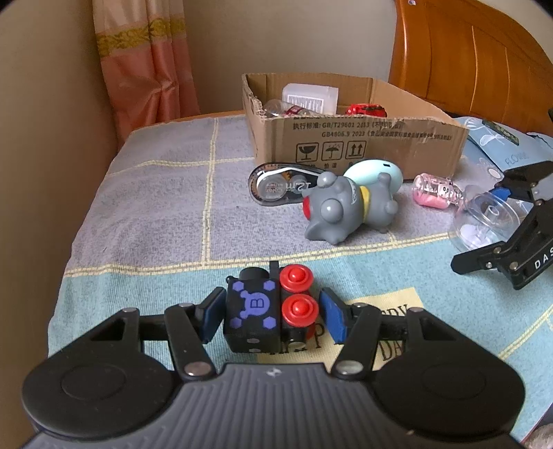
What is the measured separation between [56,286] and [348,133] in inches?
20.92

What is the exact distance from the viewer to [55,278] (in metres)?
0.348

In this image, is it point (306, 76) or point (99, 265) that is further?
point (306, 76)

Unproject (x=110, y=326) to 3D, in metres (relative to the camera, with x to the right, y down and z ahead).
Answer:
(-0.060, 0.035, 0.076)

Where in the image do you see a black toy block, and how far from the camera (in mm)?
(268, 311), 122 mm

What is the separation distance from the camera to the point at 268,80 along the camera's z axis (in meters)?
0.370

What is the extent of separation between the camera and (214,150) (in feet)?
0.987

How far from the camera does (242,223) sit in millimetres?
211

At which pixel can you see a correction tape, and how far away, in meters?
(276, 186), 0.215 meters

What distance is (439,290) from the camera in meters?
0.163

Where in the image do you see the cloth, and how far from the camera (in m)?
(155, 214), 0.213 m

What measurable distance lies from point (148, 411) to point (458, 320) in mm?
194

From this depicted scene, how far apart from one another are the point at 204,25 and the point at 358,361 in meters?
0.952

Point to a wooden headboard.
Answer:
(484, 58)

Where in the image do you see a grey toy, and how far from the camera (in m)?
[345, 207], 0.178 m

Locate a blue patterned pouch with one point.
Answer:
(504, 145)

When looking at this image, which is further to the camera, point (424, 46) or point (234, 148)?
point (424, 46)

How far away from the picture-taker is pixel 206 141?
1.038 feet

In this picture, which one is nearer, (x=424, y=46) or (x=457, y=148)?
(x=457, y=148)

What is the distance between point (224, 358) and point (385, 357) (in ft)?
0.308

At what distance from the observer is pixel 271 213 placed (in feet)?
0.717

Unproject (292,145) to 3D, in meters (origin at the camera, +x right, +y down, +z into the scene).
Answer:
(0.016, -0.071, 0.205)

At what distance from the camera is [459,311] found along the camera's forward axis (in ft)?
0.488
